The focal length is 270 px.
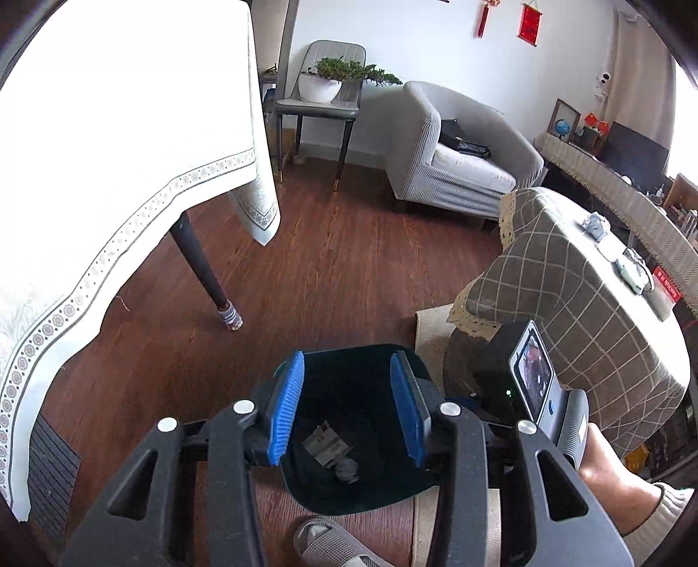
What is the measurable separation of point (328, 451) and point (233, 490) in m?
0.531

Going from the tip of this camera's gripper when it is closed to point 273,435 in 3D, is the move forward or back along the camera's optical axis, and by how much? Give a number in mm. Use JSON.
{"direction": "back", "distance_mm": 57}

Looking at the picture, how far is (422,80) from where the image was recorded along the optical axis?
1.197m

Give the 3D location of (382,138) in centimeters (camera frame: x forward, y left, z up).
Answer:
(149.1, -22.7, 95.0)

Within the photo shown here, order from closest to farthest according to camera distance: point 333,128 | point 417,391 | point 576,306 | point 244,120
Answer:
point 417,391 < point 576,306 < point 244,120 < point 333,128

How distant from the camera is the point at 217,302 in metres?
0.586

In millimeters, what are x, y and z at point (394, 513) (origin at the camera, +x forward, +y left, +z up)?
(418, -101, -478)

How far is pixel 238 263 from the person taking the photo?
852mm

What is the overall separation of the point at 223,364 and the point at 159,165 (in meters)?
0.520

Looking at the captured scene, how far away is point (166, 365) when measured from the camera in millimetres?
557

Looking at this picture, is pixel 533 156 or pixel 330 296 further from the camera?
pixel 533 156

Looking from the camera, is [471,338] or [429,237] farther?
[429,237]

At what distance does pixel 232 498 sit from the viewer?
0.043 m

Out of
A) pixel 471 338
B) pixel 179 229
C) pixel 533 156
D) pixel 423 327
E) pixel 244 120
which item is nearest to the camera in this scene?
pixel 244 120

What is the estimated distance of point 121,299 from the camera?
25.55 inches

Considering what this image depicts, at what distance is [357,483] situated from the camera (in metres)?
0.452

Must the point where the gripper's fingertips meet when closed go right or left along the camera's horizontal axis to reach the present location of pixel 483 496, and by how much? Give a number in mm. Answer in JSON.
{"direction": "right", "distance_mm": 32}

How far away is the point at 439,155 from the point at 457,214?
497 mm

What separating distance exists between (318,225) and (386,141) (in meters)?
0.877

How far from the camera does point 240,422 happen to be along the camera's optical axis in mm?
71

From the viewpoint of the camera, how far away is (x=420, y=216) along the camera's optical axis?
1281mm

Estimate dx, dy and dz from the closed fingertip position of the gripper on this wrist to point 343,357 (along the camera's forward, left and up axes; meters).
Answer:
(0.252, 0.004, -0.064)

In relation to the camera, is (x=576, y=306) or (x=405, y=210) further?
(x=405, y=210)

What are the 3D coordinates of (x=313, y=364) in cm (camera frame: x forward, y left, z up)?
(37.4, 4.8, -10.8)

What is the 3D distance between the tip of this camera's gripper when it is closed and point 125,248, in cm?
22.0

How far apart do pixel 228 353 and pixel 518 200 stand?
0.723m

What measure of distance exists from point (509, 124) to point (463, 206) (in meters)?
0.628
